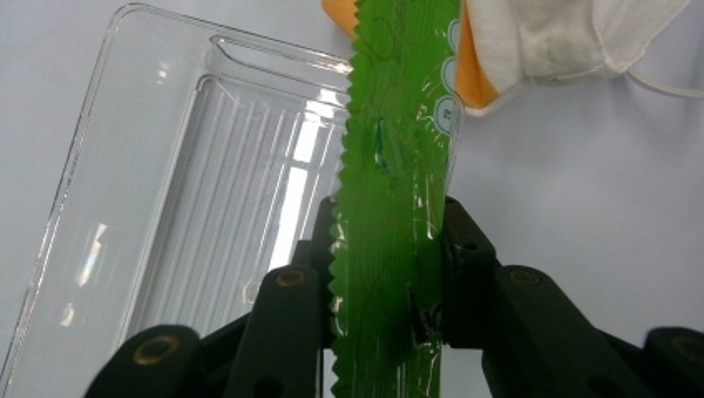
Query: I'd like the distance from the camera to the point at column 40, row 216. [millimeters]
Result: 226 mm
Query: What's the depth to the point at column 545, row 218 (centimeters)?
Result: 23.0 cm
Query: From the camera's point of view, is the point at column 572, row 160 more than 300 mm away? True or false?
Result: false
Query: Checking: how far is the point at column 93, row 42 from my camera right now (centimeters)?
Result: 23.0 cm
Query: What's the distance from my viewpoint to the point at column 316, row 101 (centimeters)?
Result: 22.6 cm
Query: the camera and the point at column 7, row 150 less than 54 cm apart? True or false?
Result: true
